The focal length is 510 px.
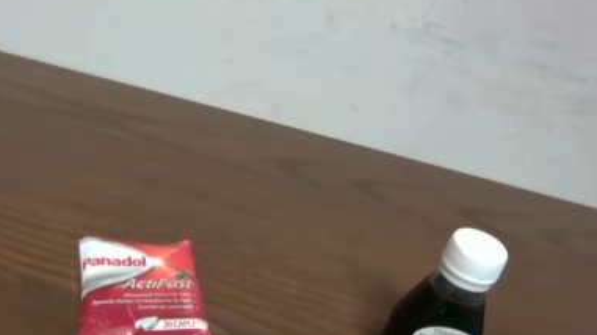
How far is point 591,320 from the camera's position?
1.387 feet

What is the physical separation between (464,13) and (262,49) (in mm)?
217

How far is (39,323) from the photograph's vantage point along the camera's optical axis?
0.934 ft

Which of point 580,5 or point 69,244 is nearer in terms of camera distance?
point 69,244

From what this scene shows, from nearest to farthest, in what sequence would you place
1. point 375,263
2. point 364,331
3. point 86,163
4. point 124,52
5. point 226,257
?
point 364,331, point 226,257, point 375,263, point 86,163, point 124,52

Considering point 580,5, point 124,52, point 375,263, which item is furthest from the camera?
point 124,52

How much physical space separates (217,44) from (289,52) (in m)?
0.08

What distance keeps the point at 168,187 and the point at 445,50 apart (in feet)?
1.08

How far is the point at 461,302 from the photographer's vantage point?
264 millimetres

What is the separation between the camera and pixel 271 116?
24.48 inches

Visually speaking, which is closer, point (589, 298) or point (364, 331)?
point (364, 331)

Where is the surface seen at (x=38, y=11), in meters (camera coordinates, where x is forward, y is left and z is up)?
(0.599, 0.307, 0.183)

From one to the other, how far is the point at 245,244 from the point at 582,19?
1.352 ft

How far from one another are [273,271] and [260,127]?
0.835 feet

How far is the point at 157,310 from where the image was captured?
268 millimetres

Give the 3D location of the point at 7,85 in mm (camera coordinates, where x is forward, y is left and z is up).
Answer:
(549, 319, 90)

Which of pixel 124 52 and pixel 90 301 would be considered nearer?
pixel 90 301

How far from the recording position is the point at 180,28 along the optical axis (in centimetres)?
58.8

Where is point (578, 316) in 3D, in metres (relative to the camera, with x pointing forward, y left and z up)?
(0.421, -0.232, -0.124)

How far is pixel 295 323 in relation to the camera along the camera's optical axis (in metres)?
0.34

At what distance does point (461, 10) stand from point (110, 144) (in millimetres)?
380

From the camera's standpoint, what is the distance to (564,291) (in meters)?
0.45

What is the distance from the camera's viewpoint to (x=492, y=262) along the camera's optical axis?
0.26 metres
